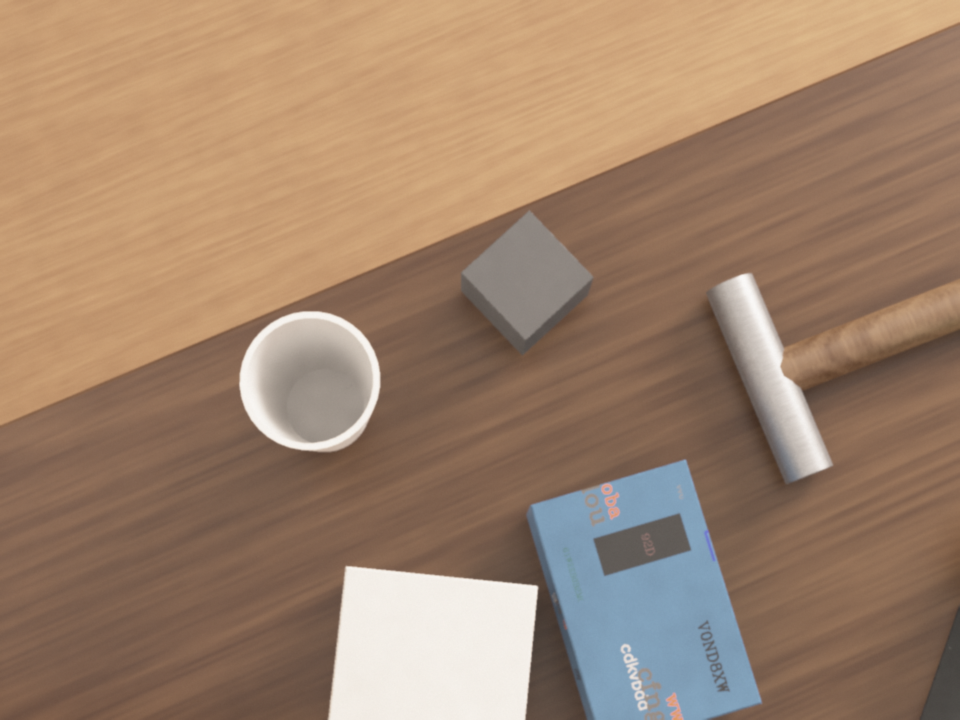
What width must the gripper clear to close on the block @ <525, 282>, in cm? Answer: That'd be about 5.7 centimeters.
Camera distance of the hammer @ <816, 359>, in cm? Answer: Looks like 95.6 centimeters.
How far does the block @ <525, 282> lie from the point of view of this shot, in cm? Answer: It's about 93.8 centimeters away.
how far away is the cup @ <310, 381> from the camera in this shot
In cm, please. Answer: 97.4 centimeters or so.
